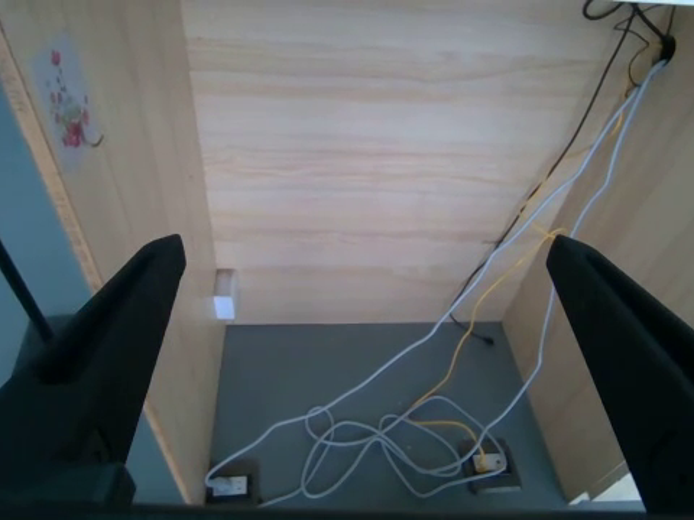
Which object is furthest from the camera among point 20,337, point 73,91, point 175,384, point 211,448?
point 20,337

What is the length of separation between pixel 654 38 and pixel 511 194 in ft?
1.12

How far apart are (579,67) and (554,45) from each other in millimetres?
65

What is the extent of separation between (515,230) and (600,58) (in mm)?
376

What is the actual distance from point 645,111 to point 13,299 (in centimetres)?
141.3

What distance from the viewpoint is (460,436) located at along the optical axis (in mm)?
1097

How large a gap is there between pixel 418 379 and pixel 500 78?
68.7 centimetres

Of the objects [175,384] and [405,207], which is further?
[405,207]

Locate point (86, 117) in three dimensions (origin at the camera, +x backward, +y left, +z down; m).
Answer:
(-0.358, 0.192, -0.104)

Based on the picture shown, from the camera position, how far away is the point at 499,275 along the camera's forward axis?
1.19 meters

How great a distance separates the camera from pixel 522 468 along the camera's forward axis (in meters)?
1.07

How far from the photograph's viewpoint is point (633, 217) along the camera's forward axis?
86.3 centimetres

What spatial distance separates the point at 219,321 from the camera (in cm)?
110.9

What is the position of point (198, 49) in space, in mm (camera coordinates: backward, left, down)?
(-746, 225, -319)

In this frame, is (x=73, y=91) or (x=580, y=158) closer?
(x=73, y=91)

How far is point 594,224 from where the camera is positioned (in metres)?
0.96

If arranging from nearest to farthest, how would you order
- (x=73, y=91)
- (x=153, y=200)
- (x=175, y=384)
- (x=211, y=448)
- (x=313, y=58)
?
(x=73, y=91)
(x=153, y=200)
(x=175, y=384)
(x=313, y=58)
(x=211, y=448)

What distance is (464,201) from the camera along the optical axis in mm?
1014

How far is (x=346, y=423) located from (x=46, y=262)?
96.6cm

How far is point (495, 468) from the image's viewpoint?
106.1 centimetres

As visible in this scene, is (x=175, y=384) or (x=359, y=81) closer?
(x=175, y=384)

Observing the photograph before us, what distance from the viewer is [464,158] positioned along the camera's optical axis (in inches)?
36.98

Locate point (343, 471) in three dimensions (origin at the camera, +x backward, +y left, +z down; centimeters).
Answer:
(-102.3, 0.8, 44.7)
